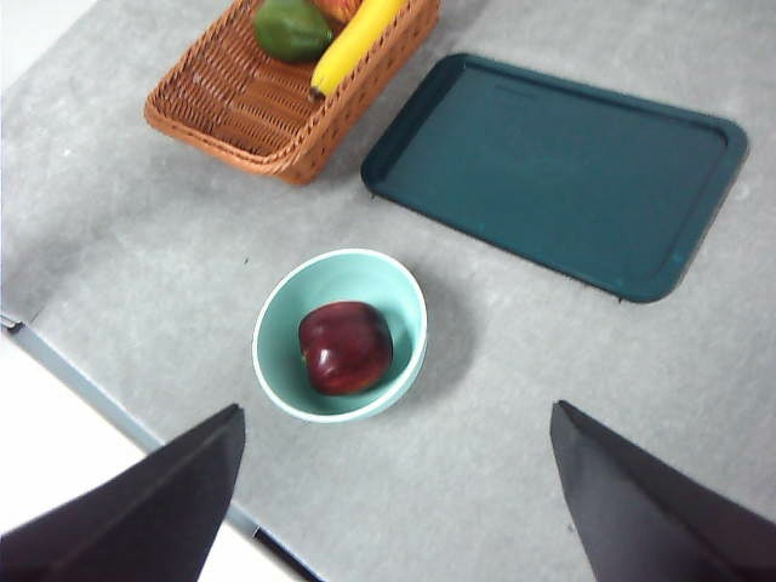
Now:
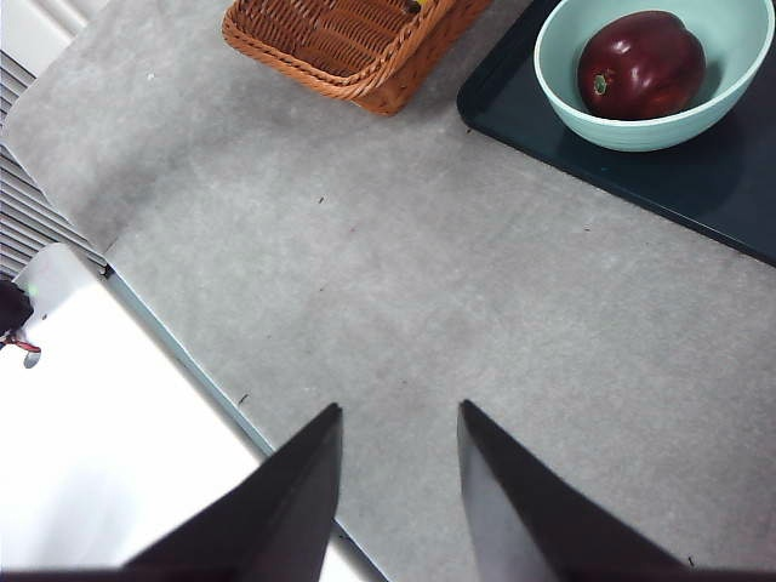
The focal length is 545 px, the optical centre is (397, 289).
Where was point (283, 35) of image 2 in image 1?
[200, 116]
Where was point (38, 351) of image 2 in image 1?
out of view
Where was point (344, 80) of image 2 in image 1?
[263, 159]
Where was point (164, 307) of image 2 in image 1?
[98, 370]
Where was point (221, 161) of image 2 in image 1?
[146, 230]
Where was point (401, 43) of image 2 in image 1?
[311, 128]
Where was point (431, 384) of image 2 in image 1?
hidden
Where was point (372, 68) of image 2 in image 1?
[288, 149]
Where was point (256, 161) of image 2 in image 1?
[181, 229]
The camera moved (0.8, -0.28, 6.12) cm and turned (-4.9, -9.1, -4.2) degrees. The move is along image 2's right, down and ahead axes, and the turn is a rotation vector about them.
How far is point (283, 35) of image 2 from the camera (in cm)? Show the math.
Match in image 1: (200, 116)
Lens distortion: small
Corrected for the turn = (200, 116) rotated by (4.9, 9.1, 4.2) degrees = (303, 61)
Parallax in y = 61 − 35 = 26 px
Pixels from centre = 61 − 289 = -228 px
Depth = (focal length × move down − pixels from centre × move ahead) ÷ parallax = (545 × (-0.28) − (-228) × 6.12) ÷ 26 = (-152.6 − (-1395.36)) ÷ 26 = 1242.76 ÷ 26 = 47.8 cm
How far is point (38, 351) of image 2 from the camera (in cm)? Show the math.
Match in image 1: out of view, so can't triangulate
Estimated depth ≈ 46.6 cm
